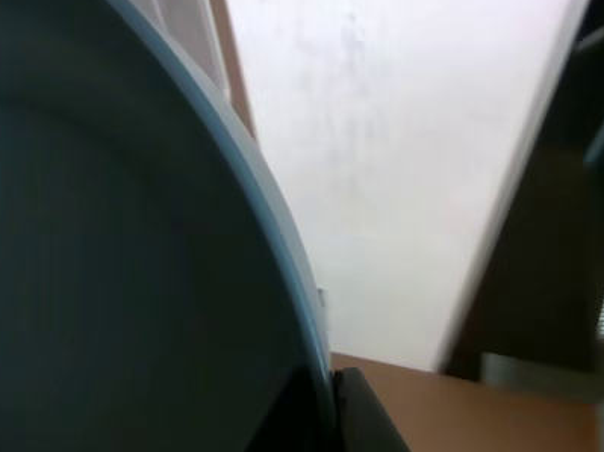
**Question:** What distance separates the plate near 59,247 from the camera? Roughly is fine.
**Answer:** About 13 cm

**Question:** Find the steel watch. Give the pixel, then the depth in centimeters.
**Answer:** Not in this picture

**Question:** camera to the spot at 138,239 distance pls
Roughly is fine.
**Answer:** About 12 cm

